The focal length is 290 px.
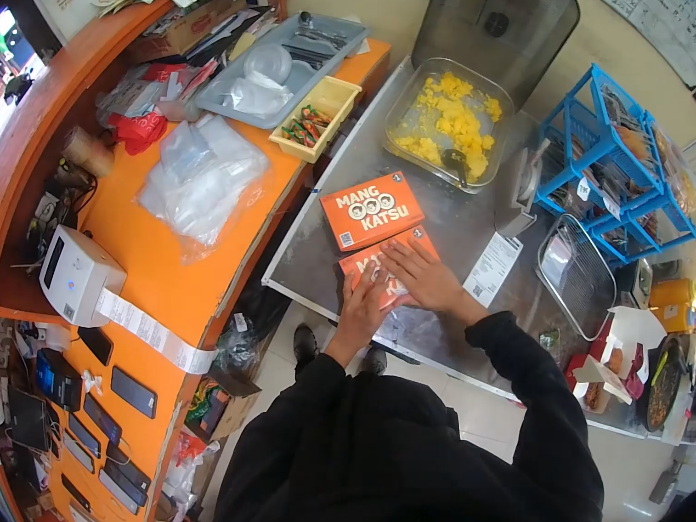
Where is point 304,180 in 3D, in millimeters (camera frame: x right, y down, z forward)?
(-113, -207, 706)

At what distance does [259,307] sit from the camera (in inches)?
44.76

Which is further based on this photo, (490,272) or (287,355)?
(287,355)

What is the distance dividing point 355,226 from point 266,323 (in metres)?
0.799

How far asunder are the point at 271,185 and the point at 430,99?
45.9cm

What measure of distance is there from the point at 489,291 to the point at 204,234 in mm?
634

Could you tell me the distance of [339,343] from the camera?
0.468 metres

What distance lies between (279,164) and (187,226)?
0.866 ft

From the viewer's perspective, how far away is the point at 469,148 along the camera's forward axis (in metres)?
0.604

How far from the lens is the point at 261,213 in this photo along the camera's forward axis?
1.931 feet

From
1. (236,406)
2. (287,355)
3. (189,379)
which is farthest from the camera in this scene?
(287,355)

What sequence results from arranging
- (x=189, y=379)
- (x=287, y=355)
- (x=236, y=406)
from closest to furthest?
(x=189, y=379) < (x=236, y=406) < (x=287, y=355)

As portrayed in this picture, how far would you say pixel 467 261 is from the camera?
0.570m

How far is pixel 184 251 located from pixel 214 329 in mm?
183

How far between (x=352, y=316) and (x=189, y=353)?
0.370m

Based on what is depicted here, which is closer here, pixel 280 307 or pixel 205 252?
pixel 205 252

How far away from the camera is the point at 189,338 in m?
0.525

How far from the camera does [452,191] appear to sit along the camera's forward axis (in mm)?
603

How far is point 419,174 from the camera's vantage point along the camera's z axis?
605 millimetres

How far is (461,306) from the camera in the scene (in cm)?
45.2

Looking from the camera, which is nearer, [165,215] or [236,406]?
[165,215]

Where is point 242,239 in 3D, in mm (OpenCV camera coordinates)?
(-222, -45, 570)

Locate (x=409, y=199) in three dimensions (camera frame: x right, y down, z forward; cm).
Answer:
(11.6, -11.8, 52.5)
